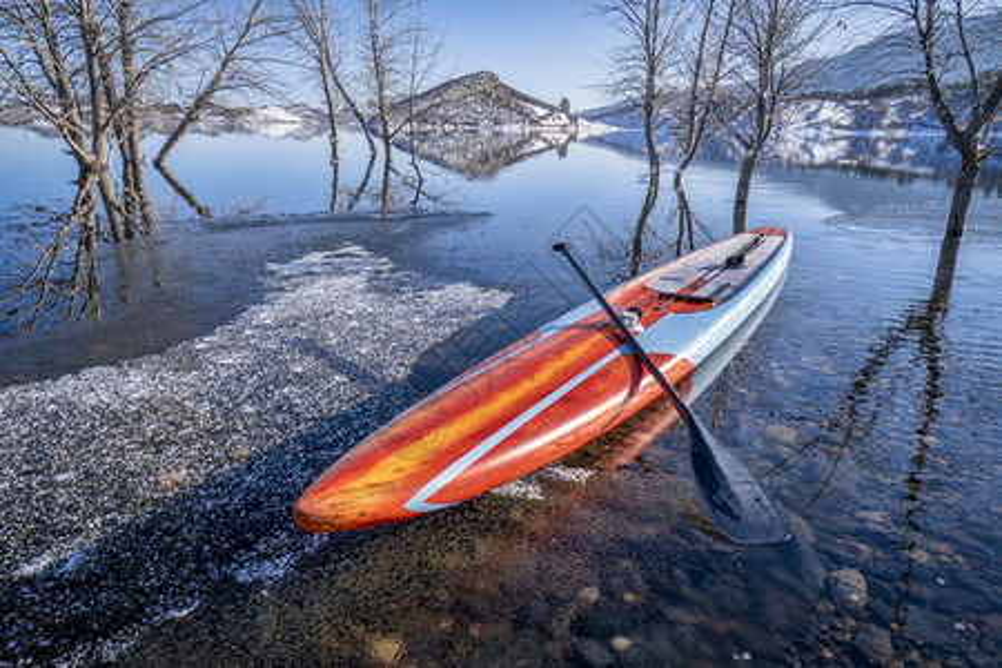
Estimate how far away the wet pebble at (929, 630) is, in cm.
260.0
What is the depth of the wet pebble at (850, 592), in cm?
281.2
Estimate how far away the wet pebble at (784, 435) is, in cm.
432.4
